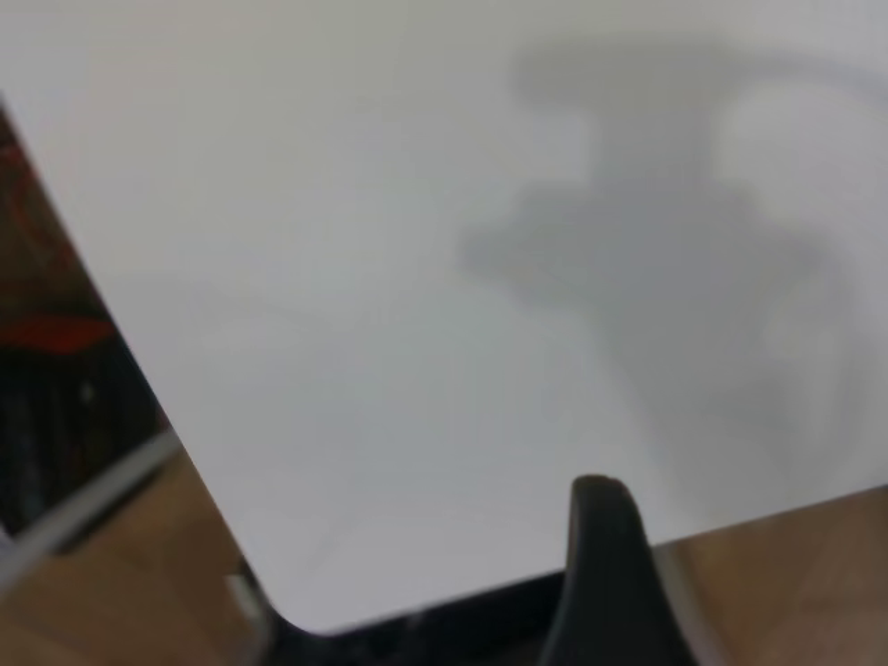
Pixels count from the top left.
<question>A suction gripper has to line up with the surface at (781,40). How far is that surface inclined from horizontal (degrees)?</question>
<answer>0</answer>
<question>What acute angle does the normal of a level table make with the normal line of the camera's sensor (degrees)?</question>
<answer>23</answer>
